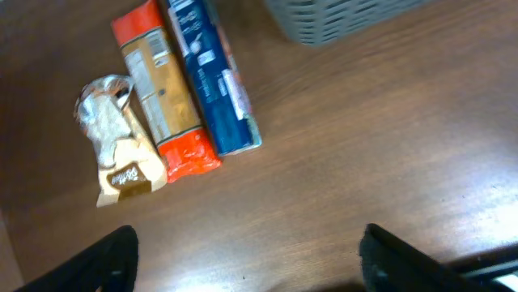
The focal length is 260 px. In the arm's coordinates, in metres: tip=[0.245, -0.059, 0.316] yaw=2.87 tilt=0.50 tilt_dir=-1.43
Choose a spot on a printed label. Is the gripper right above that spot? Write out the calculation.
Printed label: pixel (227, 73)
Where the gripper would land: (303, 169)
Gap right in the picture ~ -0.101 m
Gap up in the picture ~ 0.135 m
Picture right, in the arm's axes = (cos(yaw), sin(yaw)) = (cos(2.87), sin(2.87)) = (-0.963, 0.268)
Picture up, in the arm's axes = (-sin(yaw), cos(yaw)) = (-0.268, -0.963)
Move = gap right * picture right + gap up * picture up = -0.101 * (-0.963, 0.268) + 0.135 * (-0.268, -0.963) = (0.061, -0.157) m
Goal = tip + move = (0.245, -0.059) + (0.061, -0.157) = (0.306, -0.216) m
Length of the move = sqrt(0.061**2 + (-0.157)**2) = 0.168 m
Lined up (within 0.02 m)? 0.168 >= 0.02, so no
